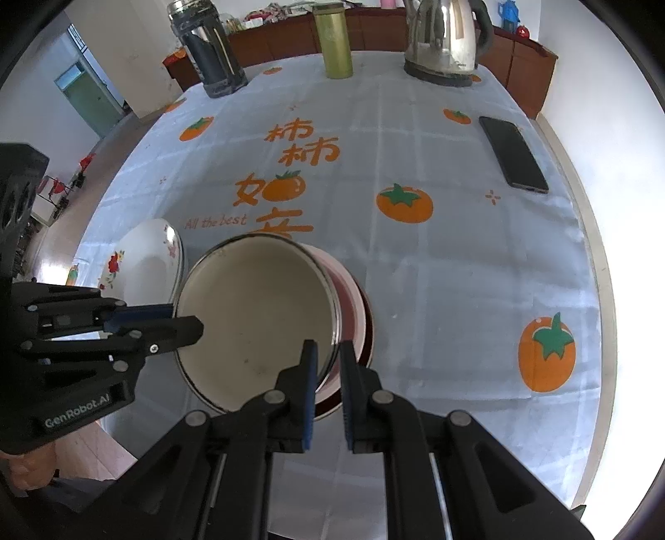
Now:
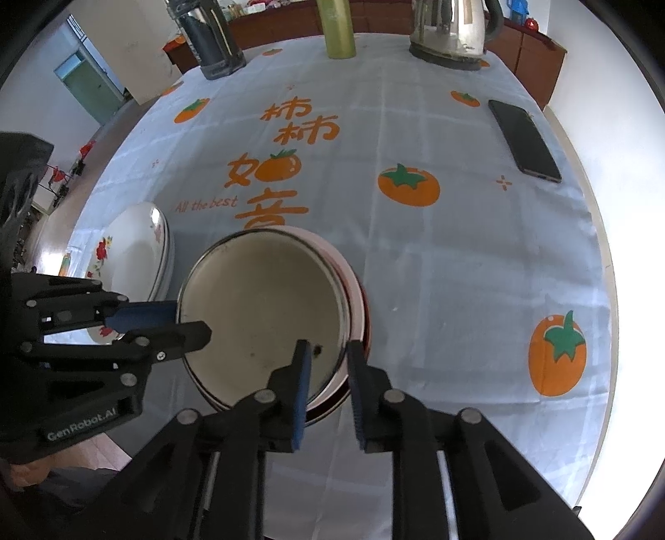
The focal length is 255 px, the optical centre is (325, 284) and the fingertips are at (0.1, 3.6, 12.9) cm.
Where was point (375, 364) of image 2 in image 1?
[374, 365]
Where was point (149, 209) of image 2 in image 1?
[162, 226]
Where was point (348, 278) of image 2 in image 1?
[350, 287]
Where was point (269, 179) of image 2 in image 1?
[275, 199]
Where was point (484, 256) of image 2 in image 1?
[476, 264]
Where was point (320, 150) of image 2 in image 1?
[323, 172]
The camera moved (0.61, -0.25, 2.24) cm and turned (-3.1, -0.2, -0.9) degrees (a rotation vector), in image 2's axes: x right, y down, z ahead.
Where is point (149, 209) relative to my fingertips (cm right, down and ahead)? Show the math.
In image 1: (162, 226)
Lens distortion: too large to triangulate
Estimated depth ≈ 23.7 cm
Right of the camera ≈ -20.6 cm
Down from the camera ≈ -8.7 cm
Offset = (right, down, depth) − fingertips = (-20.6, -8.7, 23.7) − (0.1, 3.6, 12.9) = (-20.7, -12.3, 10.8) cm
Between the fingers? no
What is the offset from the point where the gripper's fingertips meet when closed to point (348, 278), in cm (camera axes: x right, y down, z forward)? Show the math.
In image 1: (350, 287)
Lens distortion: small
With the camera's turn undone = (350, 287) rotated by (3.1, 0.2, 0.9) degrees = (351, 274)
Disparity in y = 274 − 278 = -4 px, too small to triangulate
Estimated depth ≈ 13.8 cm
Right of the camera = (x − centre x) × depth ÷ focal length = (348 − 325) × 13.8 ÷ 255 = 1.2 cm
Down from the camera = (y − centre y) × depth ÷ focal length = (278 − 284) × 13.8 ÷ 255 = -0.3 cm
Offset = (right, down, depth) − fingertips = (1.2, -0.3, 13.8) − (0.1, 3.6, 12.9) = (1.1, -3.9, 0.9) cm
Between the fingers? no
